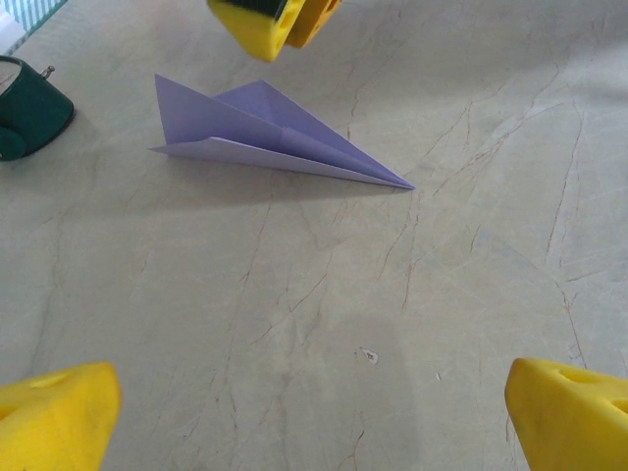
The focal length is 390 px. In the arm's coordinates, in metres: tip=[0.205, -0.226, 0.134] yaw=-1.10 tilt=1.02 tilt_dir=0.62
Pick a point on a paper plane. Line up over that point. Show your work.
Paper plane: at (249, 125)
Spot straight below the gripper: (366, 427)
Offset right in the image ≈ -0.059 m
Offset up in the image ≈ 0.184 m
Image right, in the arm's axes = (cos(yaw), sin(yaw)) = (cos(-1.10), sin(-1.10)) = (0.454, -0.891)
Image up, in the arm's axes = (-sin(yaw), cos(yaw)) = (0.891, 0.454)
Move = offset right · image right + offset up · image up = -0.059 · (0.454, -0.891) + 0.184 · (0.891, 0.454) = (0.137, 0.136) m
Goal = tip + move = (0.205, -0.226) + (0.137, 0.136) = (0.342, -0.090) m
Distance to move = √(0.137² + 0.136²) = 0.193 m
Lined up before the move (within 0.02 m)? 0.193 ≥ 0.02, so no
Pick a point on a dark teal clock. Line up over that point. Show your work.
Dark teal clock: at (35, 112)
Spot straight below the gripper: (366, 427)
Offset right in the image ≈ -0.268 m
Offset up in the image ≈ 0.256 m
Image right, in the arm's axes = (cos(yaw), sin(yaw)) = (cos(-1.10), sin(-1.10)) = (0.454, -0.891)
Image up, in the arm's axes = (-sin(yaw), cos(yaw)) = (0.891, 0.454)
Move = offset right · image right + offset up · image up = -0.268 · (0.454, -0.891) + 0.256 · (0.891, 0.454) = (0.106, 0.355) m
Goal = tip + move = (0.205, -0.226) + (0.106, 0.355) = (0.311, 0.129) m
Distance to move = √(0.106² + 0.355²) = 0.370 m
Lined up before the move (within 0.02 m)? 0.370 ≥ 0.02, so no
